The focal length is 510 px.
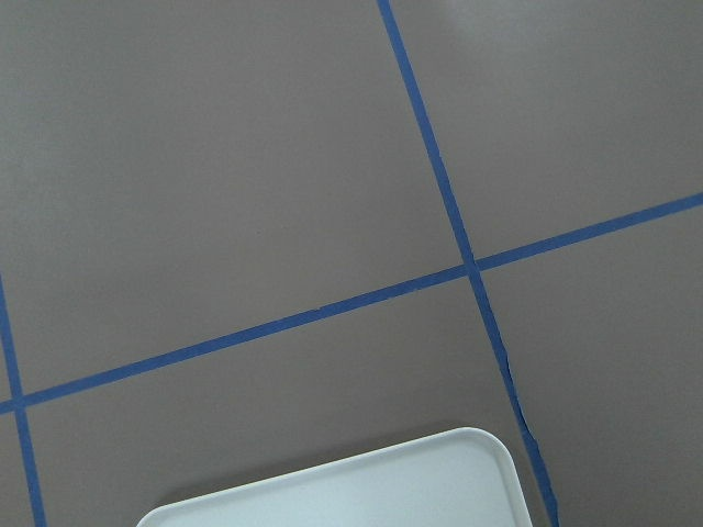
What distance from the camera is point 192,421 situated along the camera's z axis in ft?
1.39

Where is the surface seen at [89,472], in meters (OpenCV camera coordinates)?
(-0.218, 0.172, 0.424)

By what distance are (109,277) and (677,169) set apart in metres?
0.49

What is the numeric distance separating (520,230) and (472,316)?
0.08 metres

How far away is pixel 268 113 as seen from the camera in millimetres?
458

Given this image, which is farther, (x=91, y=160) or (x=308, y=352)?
(x=91, y=160)

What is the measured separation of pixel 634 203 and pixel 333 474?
33.1cm

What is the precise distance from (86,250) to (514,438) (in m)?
0.40

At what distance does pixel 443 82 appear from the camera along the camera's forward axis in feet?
1.48

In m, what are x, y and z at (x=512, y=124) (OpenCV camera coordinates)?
(0.138, -0.122, 0.440)

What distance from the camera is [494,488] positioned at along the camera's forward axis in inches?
15.64

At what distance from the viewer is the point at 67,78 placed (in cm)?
47.7

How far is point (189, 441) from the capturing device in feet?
1.38

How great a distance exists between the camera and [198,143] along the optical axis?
0.46 metres

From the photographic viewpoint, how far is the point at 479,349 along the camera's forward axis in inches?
16.35

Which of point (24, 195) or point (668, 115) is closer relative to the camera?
point (668, 115)

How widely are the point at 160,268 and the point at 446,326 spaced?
25.0cm

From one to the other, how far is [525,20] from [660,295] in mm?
264

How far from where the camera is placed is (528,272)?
421 millimetres

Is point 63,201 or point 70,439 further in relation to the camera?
point 63,201

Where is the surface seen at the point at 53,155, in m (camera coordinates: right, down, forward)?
(-0.274, -0.102, 0.467)
